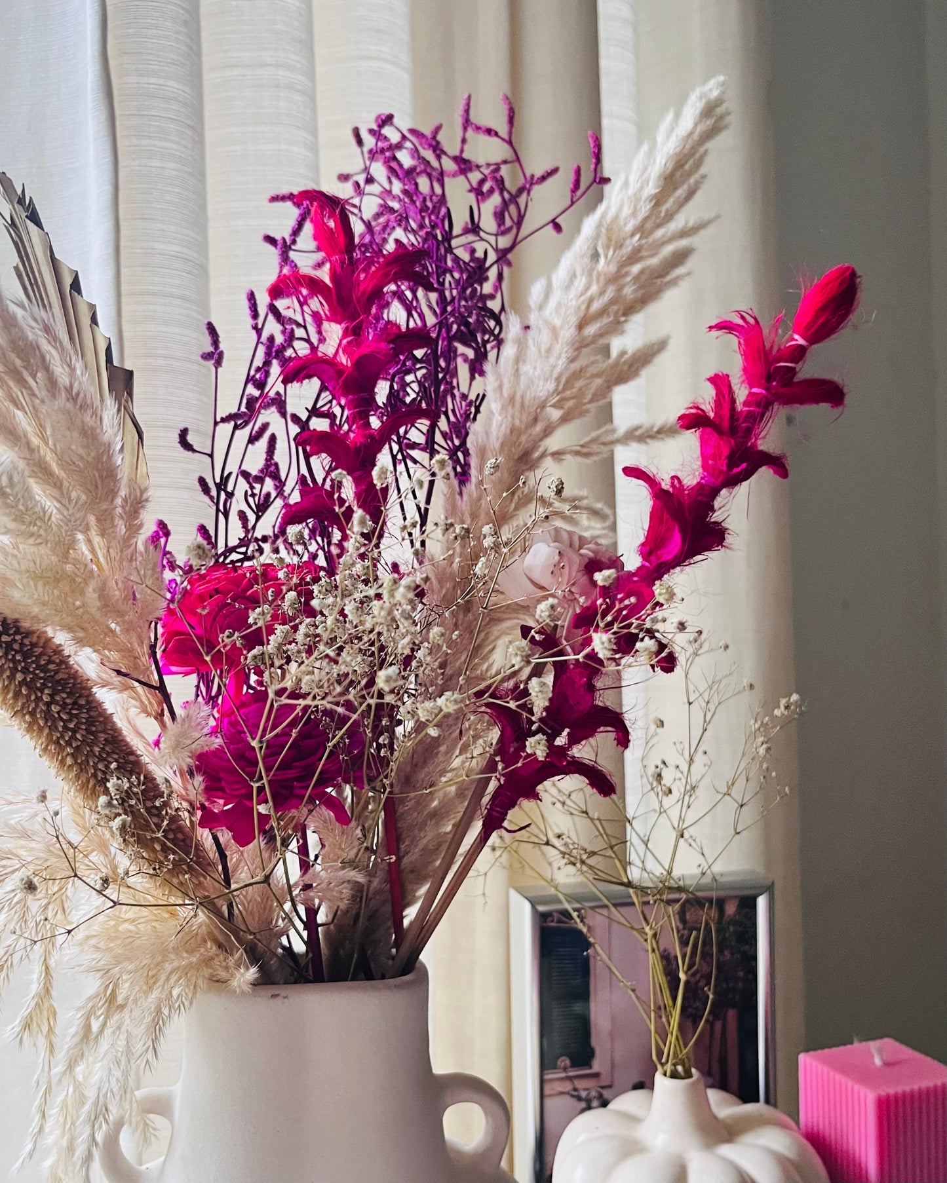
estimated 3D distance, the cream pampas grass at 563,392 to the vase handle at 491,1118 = 28.9 centimetres
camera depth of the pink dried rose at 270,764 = 57.9 centimetres
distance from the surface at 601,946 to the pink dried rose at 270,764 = 21.9 centimetres
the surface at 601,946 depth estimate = 73.0 centimetres
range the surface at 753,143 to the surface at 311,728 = 55.6 centimetres
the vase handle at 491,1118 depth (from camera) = 66.1 centimetres
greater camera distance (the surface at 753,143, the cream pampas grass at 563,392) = the surface at 753,143
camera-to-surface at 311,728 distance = 58.9 centimetres
